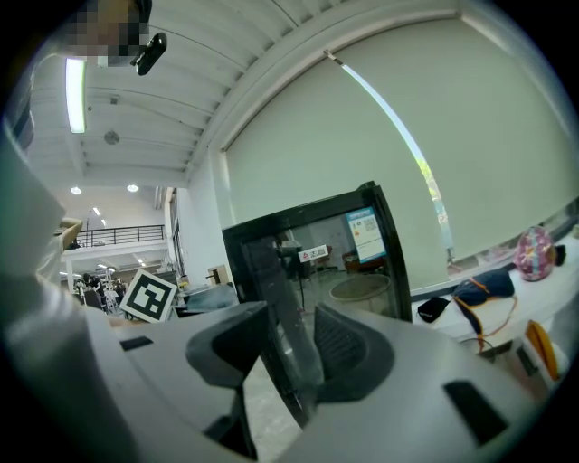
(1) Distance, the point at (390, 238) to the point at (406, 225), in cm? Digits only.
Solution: 58.8
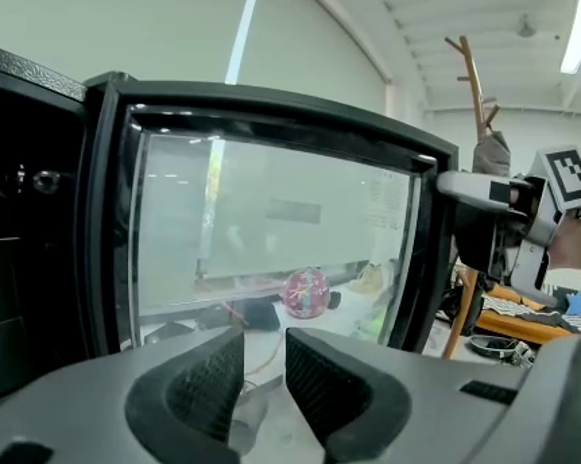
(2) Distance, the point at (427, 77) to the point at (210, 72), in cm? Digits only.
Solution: 288.6
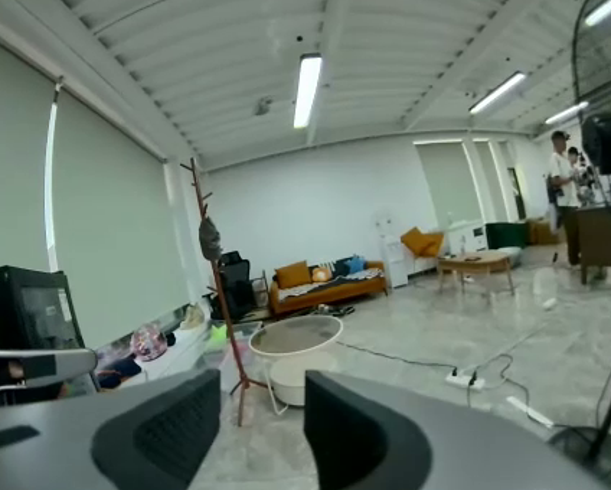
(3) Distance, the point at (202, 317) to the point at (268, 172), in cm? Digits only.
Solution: 271.6
